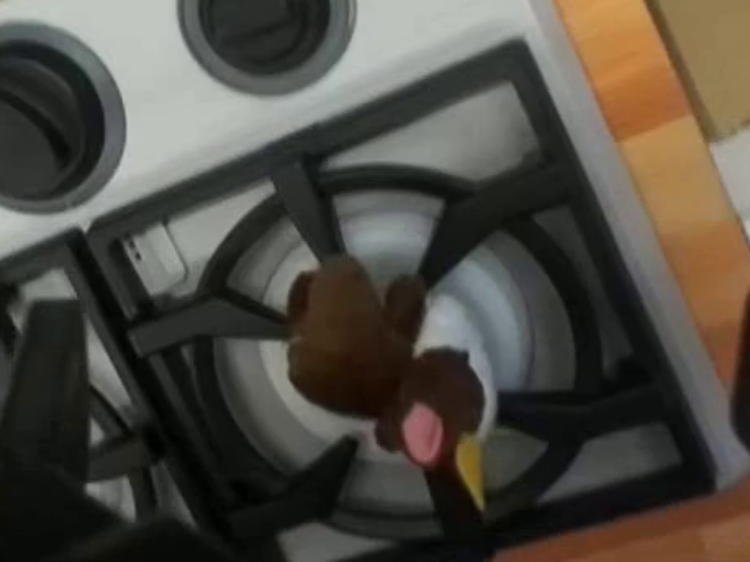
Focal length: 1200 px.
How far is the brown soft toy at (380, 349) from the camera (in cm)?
31.6
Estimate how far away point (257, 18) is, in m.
0.33
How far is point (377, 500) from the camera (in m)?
0.37
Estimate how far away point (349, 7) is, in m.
0.33
